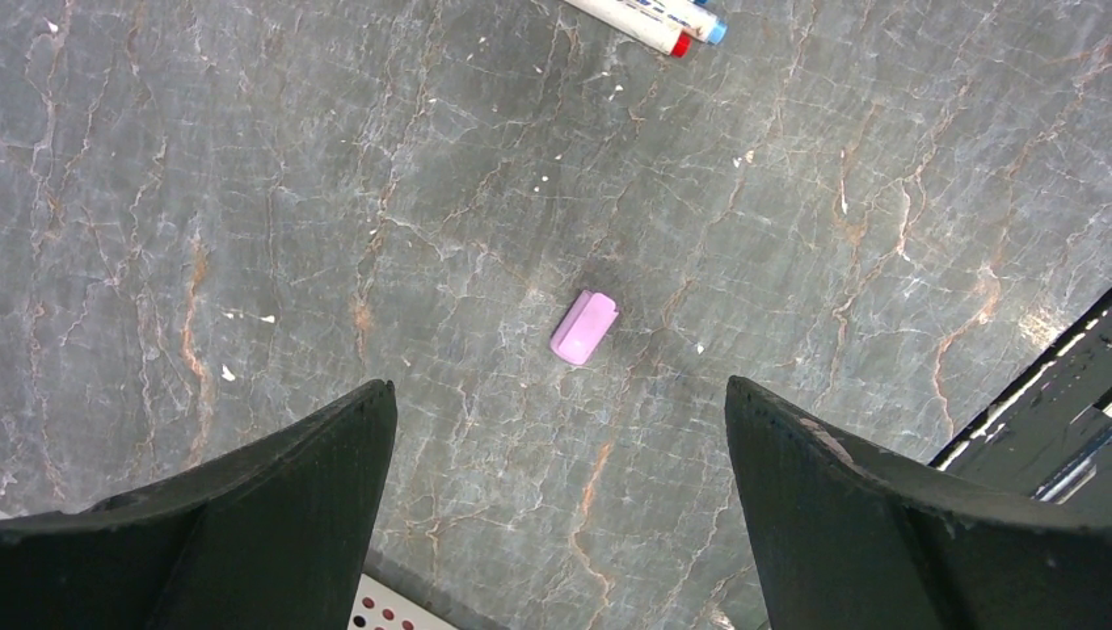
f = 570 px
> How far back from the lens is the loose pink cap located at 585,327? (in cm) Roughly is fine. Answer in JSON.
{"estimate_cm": 31}
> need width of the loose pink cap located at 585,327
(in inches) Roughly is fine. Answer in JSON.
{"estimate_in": 1}
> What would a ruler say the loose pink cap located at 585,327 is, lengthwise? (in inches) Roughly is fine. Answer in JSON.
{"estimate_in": 2}
